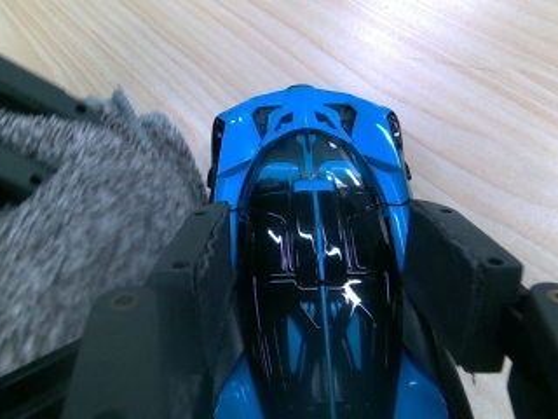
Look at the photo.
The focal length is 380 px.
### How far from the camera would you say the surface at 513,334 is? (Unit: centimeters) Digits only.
6.4

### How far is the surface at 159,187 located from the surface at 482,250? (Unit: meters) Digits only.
0.082

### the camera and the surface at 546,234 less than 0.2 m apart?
Yes

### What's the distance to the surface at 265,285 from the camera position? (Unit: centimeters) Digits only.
8.4

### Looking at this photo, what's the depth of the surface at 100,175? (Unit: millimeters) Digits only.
101

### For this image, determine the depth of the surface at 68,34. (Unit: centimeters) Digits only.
20.5

